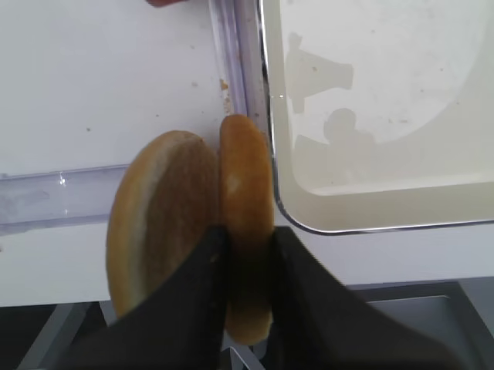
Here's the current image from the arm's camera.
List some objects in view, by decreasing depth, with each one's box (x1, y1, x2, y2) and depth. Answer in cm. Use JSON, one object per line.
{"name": "clear plastic strip", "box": [0, 166, 127, 235], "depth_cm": 22.4}
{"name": "beige plastic tray", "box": [260, 0, 494, 233], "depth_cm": 19.5}
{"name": "clear plastic strip", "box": [209, 0, 248, 115], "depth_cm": 17.9}

